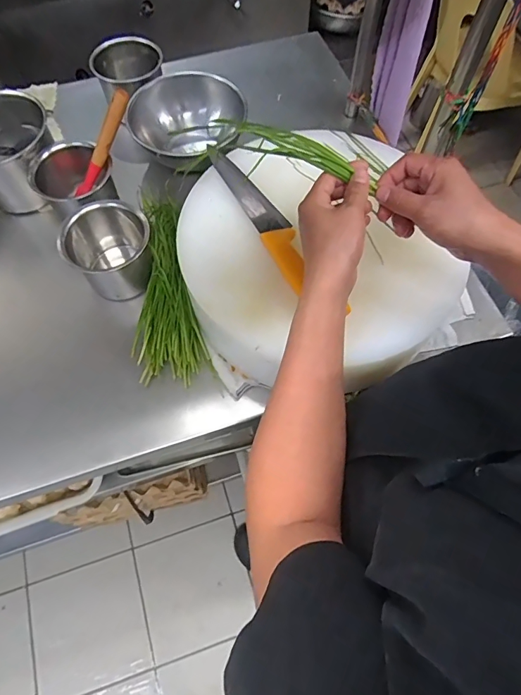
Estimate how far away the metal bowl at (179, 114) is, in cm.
71.6
